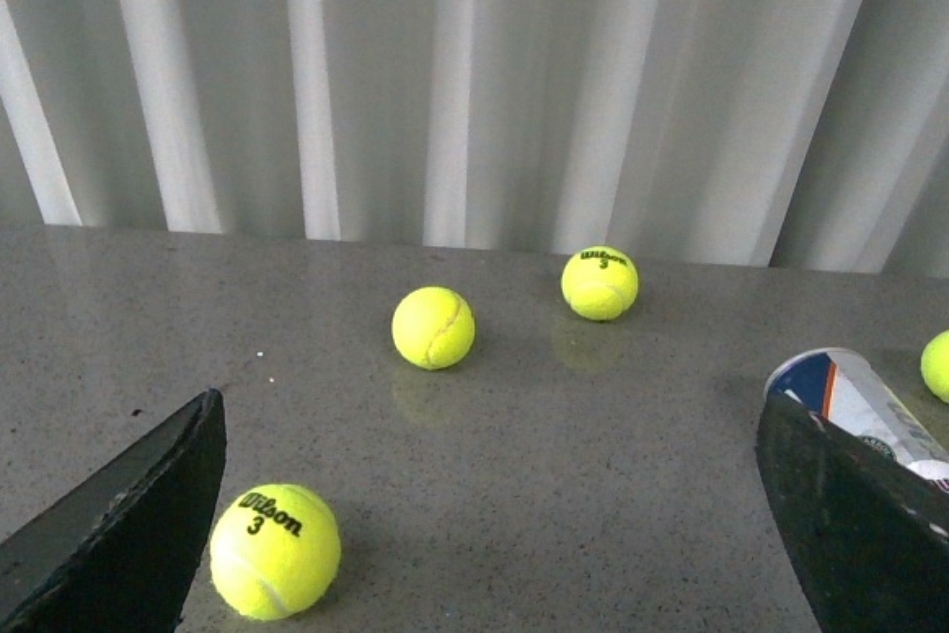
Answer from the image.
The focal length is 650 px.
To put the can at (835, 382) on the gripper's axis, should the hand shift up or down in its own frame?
down

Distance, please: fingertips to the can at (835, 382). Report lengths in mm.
384mm

